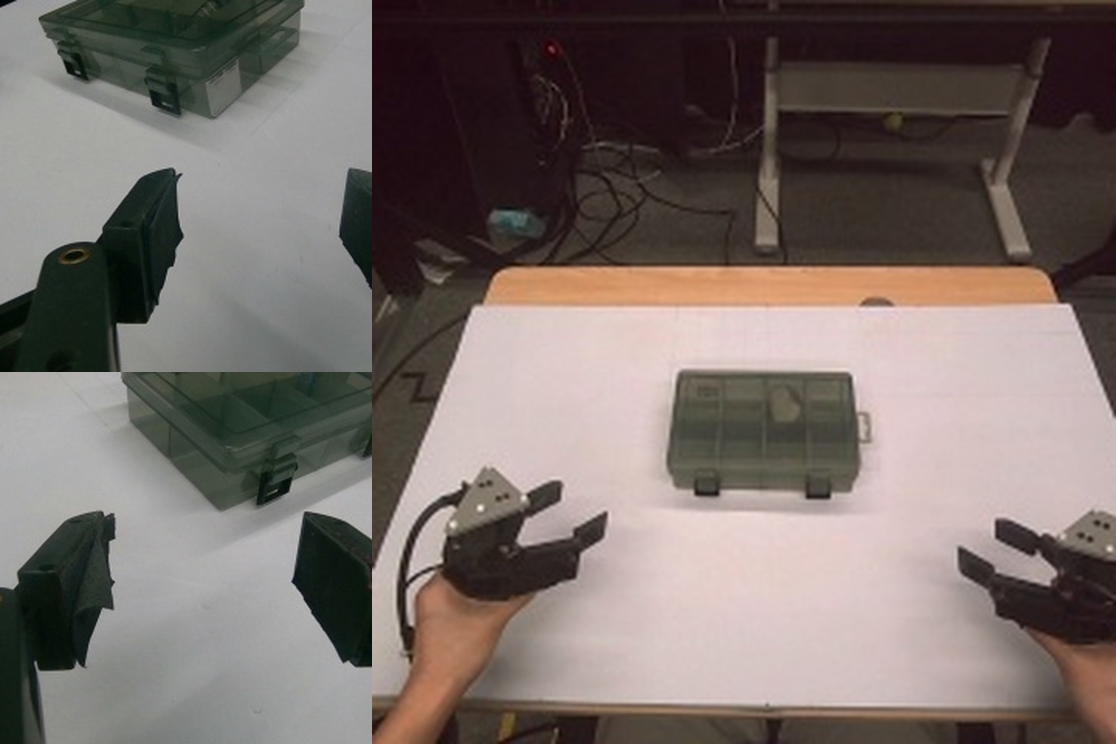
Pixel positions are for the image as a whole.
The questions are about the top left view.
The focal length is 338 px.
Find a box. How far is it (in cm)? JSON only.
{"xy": [177, 47], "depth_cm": 20.8}
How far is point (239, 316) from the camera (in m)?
0.145
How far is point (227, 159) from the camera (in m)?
0.211
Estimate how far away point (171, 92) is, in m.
0.230
